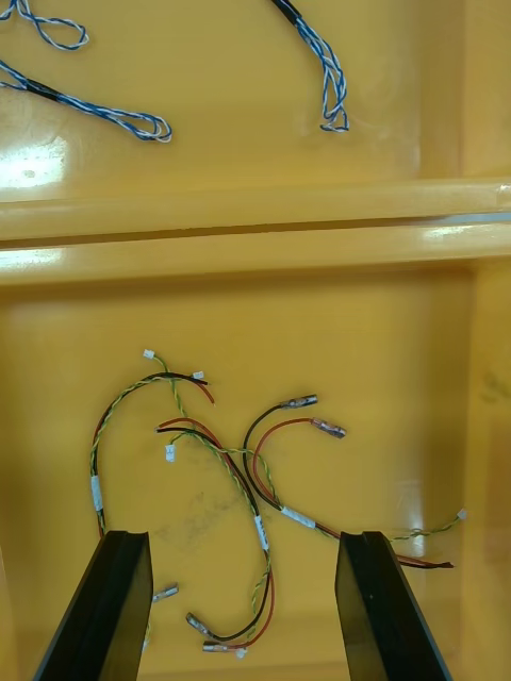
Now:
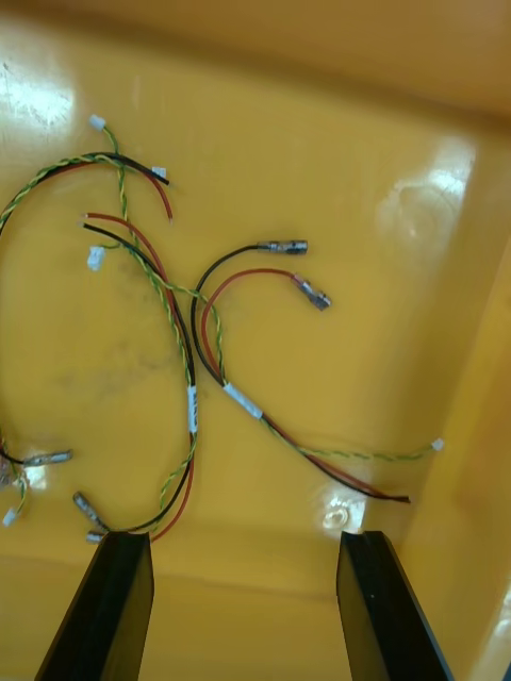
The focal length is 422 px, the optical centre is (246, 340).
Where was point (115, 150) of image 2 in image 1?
[165, 369]
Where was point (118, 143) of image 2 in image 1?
[166, 363]
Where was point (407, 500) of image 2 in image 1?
[450, 565]
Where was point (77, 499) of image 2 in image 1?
[189, 620]
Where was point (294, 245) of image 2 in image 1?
[307, 400]
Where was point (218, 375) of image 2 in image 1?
[275, 502]
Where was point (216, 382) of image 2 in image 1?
[274, 508]
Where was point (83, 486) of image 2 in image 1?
[192, 608]
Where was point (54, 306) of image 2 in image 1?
[144, 483]
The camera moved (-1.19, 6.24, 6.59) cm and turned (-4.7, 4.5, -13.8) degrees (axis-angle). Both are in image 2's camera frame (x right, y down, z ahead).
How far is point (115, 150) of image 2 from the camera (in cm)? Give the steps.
In image 1: (165, 369)
Lens distortion: small
With the camera's turn undone = (165, 369) rotated by (4.7, -4.5, 13.8) degrees = (130, 310)
Disparity in y = 310 - 150 = 160 px
Pixels from centre = 310 - 340 = -30 px
Depth = (focal length * move down - pixels from centre * move ahead) / disparity = (422 * 6.24 - (-30) * 6.59) / 160 = (2633.28 - (-197.7)) / 160 = 2830.98 / 160 = 17.7 cm
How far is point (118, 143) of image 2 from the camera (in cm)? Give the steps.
In image 1: (166, 363)
Lens distortion: small
With the camera's turn undone = (166, 363) rotated by (4.7, -4.5, 13.8) degrees = (132, 305)
Disparity in y = 305 - 143 = 162 px
Pixels from centre = 305 - 340 = -35 px
Depth = (focal length * move down - pixels from centre * move ahead) / disparity = (422 * 6.24 - (-35) * 6.59) / 162 = (2633.28 - (-230.65)) / 162 = 2863.93 / 162 = 17.7 cm
